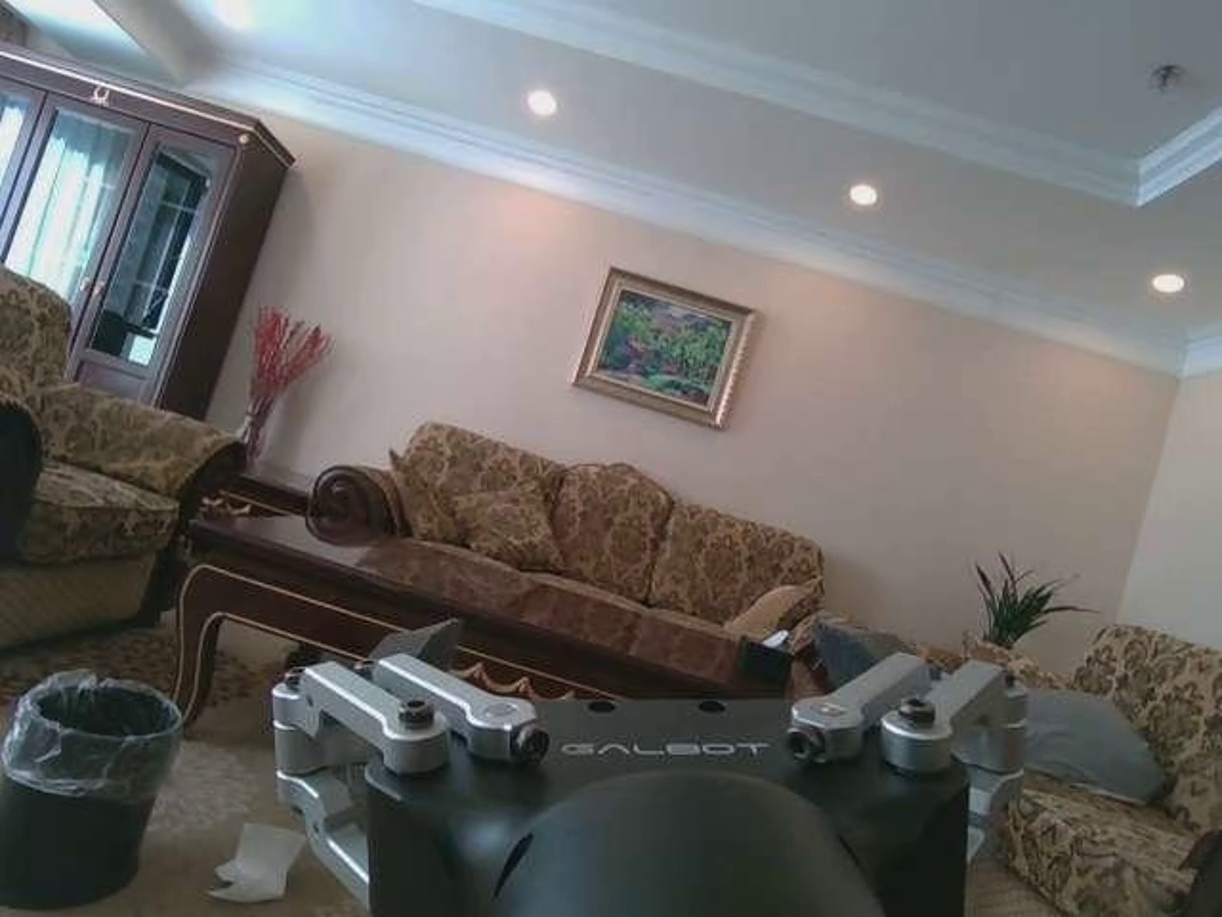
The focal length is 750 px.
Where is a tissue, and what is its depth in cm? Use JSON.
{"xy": [256, 860], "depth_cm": 126.6}
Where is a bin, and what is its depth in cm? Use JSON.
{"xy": [79, 780], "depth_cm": 108.2}
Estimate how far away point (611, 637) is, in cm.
182.2
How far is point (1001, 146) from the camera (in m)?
2.82
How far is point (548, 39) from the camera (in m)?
2.89
